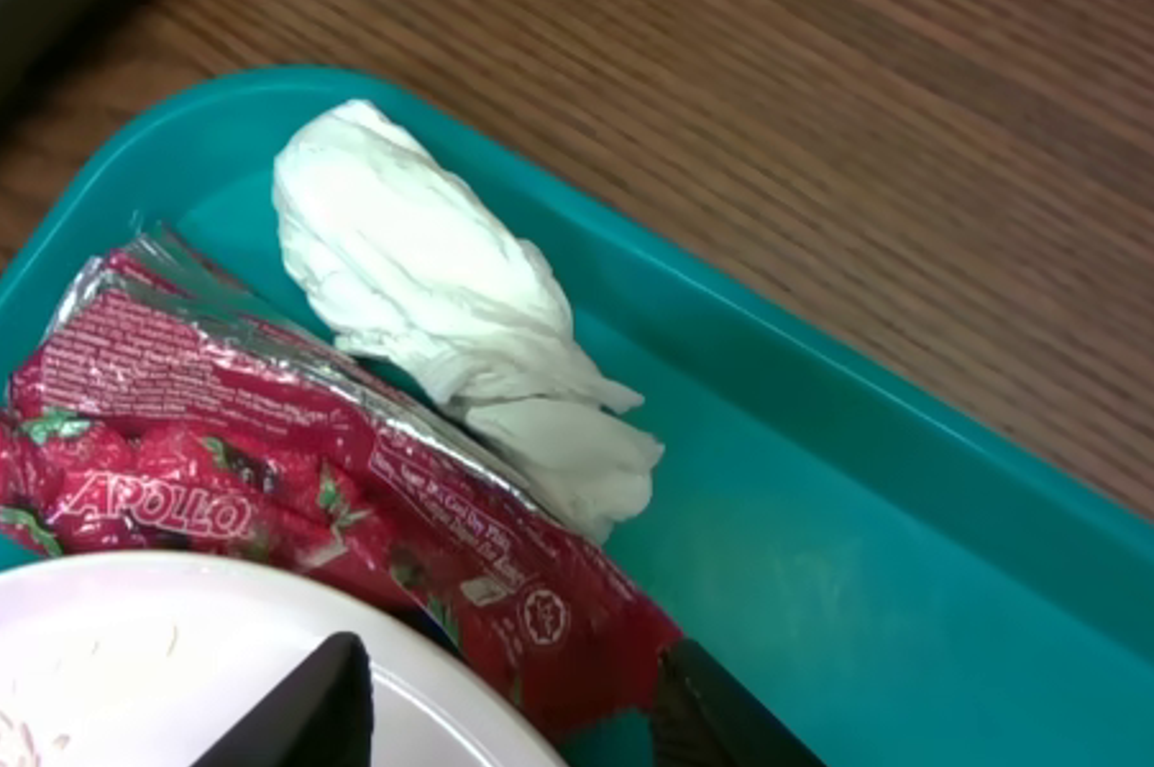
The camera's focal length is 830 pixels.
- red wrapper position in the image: x=262, y=497
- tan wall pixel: Tan wall not visible
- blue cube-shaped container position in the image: No blue cube-shaped container in view
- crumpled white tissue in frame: Yep
